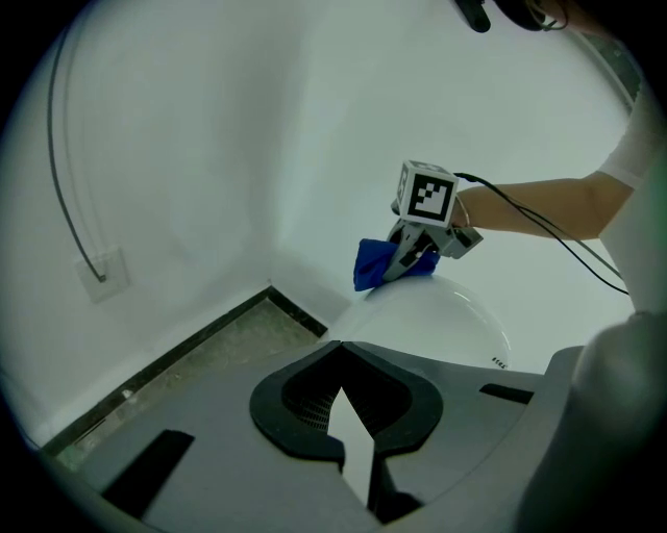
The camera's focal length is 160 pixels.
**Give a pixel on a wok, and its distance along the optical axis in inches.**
I don't see any wok in this image.

**Where in the image can you see the blue cloth?**
[374, 264]

